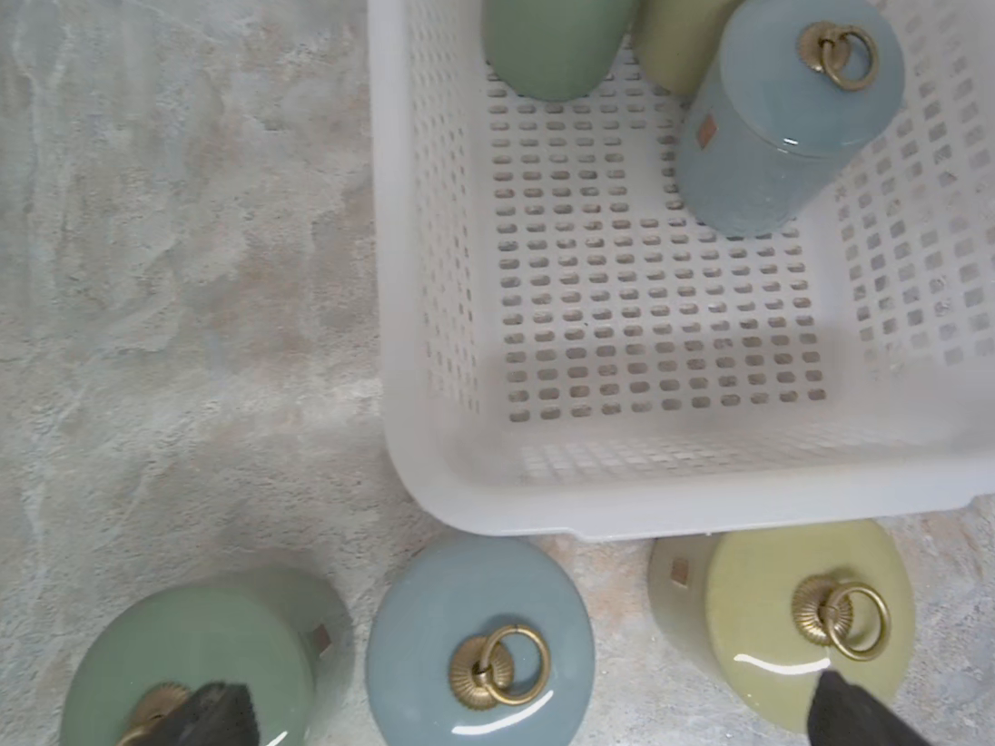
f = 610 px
1. To bring the blue canister and the gripper together by moving only the blue canister, which way should it go in the camera view: left or right?
left
2. If the blue canister were slid sideways to the nearer side edge of the photo, which edge would it reach, right or left?
right
